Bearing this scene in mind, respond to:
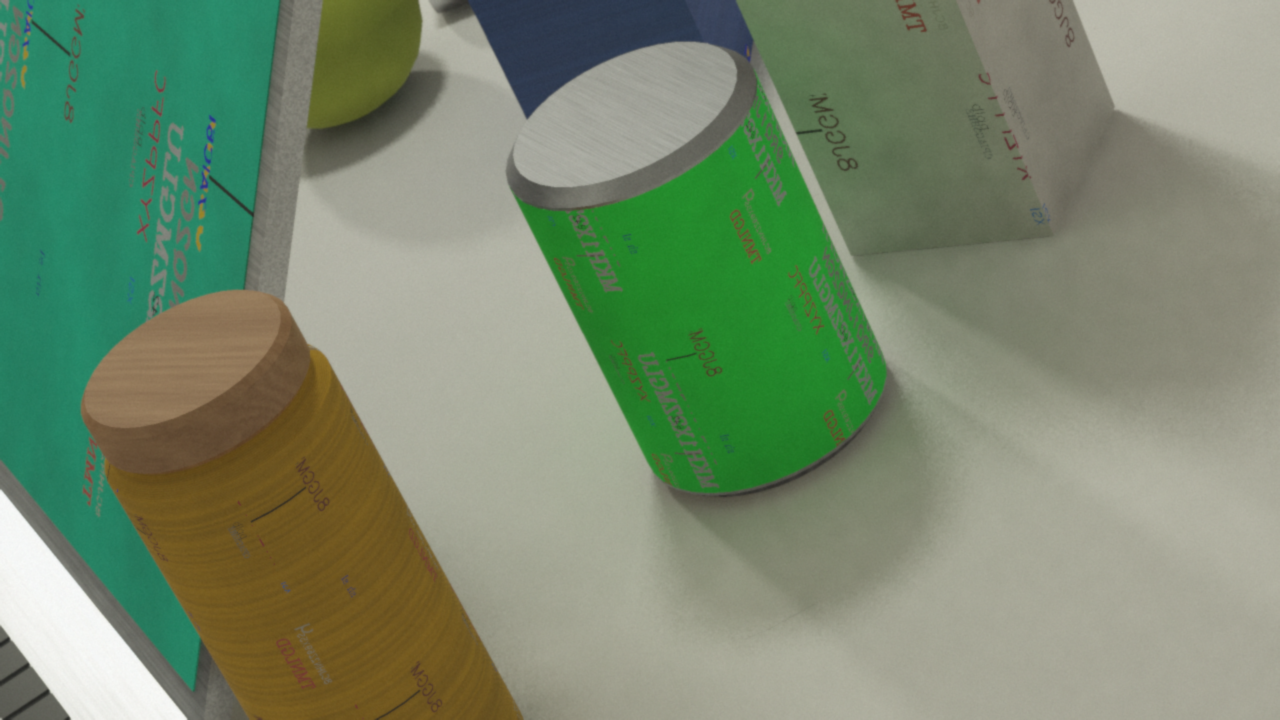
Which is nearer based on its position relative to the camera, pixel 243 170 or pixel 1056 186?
pixel 243 170

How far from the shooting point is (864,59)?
112.4cm

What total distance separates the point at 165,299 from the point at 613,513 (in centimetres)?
14.1

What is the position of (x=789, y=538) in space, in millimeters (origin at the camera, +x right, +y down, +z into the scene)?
(41, 49, 1073)

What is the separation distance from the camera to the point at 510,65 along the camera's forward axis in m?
1.26

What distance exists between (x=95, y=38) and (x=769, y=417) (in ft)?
0.79

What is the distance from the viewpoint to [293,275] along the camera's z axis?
1.30 meters

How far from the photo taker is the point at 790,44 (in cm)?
113.1

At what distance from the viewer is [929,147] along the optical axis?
44.73 inches

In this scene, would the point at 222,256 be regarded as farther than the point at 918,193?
No

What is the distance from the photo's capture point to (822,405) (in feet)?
3.56

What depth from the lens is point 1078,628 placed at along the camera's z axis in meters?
0.99

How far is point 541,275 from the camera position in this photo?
4.070ft

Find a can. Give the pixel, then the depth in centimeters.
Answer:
(698, 268), 105.1 centimeters

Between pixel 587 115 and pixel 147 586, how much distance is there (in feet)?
0.62

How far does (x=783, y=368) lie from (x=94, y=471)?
222mm

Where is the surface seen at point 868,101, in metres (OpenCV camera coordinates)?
(0.066, -0.075, 1.134)

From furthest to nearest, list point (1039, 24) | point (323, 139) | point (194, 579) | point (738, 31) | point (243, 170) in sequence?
point (323, 139)
point (738, 31)
point (1039, 24)
point (243, 170)
point (194, 579)
